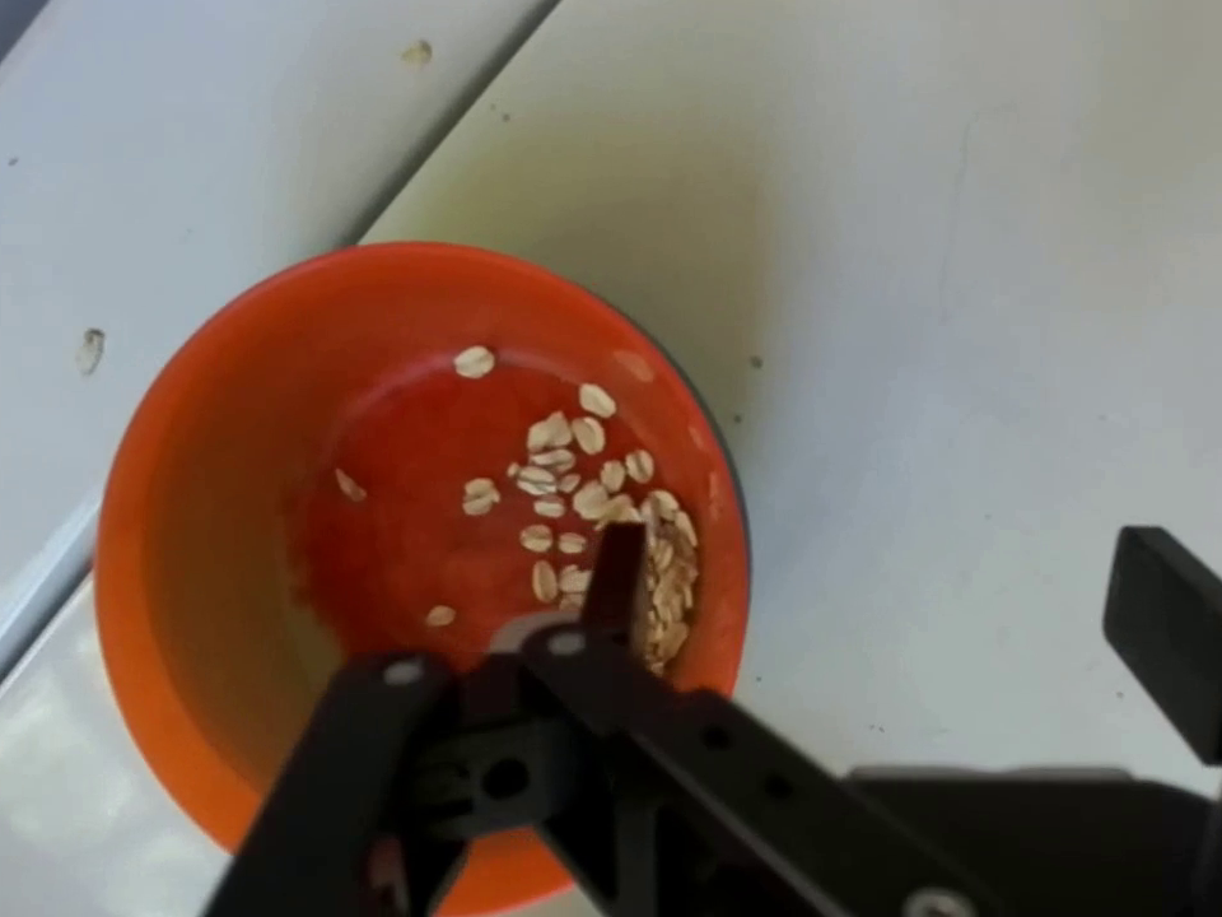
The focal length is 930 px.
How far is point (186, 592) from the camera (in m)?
0.18
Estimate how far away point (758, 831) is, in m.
0.08
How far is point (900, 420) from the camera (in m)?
0.22
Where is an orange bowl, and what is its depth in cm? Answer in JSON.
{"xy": [271, 568], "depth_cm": 20.3}
